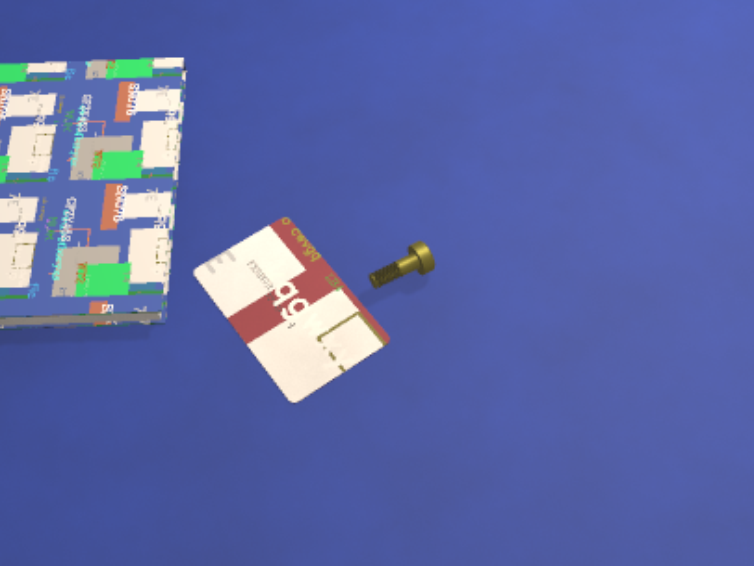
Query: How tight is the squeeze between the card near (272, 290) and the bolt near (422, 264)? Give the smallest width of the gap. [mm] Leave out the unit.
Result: 9
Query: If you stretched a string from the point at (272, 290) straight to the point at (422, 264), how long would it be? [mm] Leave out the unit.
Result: 71
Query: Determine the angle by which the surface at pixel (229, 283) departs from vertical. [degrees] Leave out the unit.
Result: 90
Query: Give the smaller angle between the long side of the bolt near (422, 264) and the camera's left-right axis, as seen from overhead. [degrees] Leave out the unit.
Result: 30
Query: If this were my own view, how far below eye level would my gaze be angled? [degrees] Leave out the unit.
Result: 58
